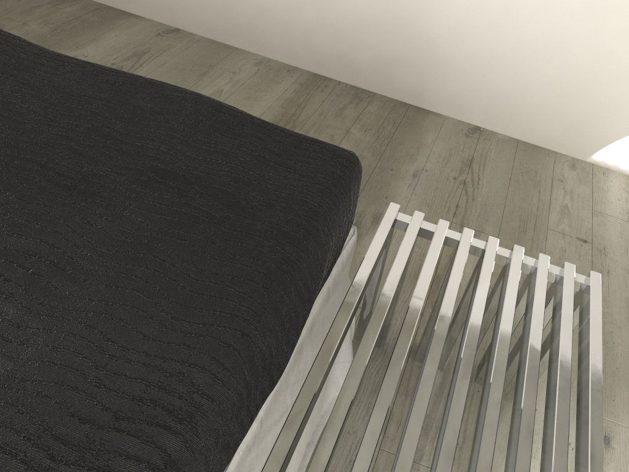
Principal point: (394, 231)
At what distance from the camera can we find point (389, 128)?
2.74 m

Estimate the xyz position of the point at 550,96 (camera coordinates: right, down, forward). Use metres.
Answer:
(0.79, -0.69, 2.72)

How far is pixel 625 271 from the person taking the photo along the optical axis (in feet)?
7.52

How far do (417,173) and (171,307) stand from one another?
180 cm

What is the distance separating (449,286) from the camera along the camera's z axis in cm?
127

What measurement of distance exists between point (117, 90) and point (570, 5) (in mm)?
2007

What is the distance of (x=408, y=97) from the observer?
2941 mm

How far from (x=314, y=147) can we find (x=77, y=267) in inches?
20.6

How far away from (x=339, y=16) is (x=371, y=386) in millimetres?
1935

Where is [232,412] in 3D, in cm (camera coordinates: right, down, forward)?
(-24, 26, 79)

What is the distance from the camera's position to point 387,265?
2.05 meters

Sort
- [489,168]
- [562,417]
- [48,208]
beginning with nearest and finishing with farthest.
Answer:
1. [48,208]
2. [562,417]
3. [489,168]

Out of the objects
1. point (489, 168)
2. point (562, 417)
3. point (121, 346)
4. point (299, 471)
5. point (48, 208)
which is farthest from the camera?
point (489, 168)

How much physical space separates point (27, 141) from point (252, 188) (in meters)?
0.42

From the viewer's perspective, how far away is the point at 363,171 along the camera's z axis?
2445 millimetres

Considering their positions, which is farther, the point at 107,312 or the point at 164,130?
the point at 164,130

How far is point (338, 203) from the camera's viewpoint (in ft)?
3.58

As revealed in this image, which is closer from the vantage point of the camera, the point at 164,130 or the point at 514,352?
the point at 164,130

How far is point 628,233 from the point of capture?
2497 mm

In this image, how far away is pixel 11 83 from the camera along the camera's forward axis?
3.68ft

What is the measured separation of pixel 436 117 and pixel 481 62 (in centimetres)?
37

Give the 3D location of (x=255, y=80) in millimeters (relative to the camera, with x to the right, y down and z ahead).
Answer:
(-735, -799, 2826)

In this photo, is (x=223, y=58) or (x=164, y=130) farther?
(x=223, y=58)
